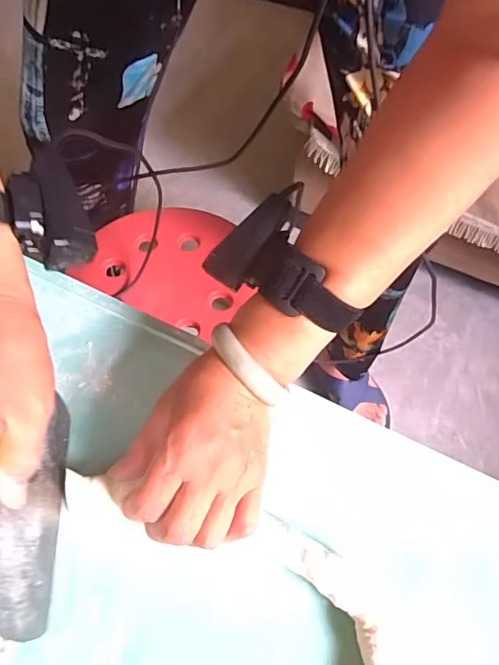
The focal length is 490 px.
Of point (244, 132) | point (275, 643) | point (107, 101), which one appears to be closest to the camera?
point (275, 643)

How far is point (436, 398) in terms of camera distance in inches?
38.45

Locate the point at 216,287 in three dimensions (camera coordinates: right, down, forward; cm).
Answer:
(-5.1, -6.7, 72.4)

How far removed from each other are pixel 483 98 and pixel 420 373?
82.4cm

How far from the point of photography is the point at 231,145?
1.547 meters

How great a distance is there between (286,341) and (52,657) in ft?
0.809

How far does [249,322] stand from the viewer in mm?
315

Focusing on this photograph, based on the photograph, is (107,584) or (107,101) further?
(107,101)

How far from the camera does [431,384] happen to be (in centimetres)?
99.6

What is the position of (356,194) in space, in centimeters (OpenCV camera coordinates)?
(5.9, -7.8, 28.3)

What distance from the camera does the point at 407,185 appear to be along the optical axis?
0.269m

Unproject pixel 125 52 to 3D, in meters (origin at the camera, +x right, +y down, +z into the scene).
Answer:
(-0.140, -0.312, 0.541)

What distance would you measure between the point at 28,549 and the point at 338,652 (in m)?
0.200

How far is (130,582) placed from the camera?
0.318m

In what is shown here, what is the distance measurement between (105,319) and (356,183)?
0.245 meters

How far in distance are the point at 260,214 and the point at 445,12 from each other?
14.5 centimetres

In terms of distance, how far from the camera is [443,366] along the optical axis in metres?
1.019

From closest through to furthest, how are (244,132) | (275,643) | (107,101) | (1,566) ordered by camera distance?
(1,566) → (275,643) → (107,101) → (244,132)

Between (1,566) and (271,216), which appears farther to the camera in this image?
(271,216)

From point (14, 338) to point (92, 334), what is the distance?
16.1 centimetres

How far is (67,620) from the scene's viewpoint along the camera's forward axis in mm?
308

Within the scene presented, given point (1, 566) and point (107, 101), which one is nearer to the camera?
point (1, 566)

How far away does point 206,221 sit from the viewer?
2.605 feet
